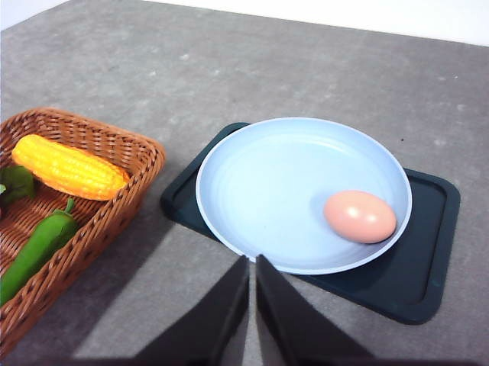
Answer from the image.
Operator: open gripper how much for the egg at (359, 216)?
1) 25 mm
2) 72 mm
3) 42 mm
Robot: 3
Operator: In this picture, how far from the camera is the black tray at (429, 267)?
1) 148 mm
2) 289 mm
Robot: 2
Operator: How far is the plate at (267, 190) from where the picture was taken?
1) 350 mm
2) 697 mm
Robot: 1
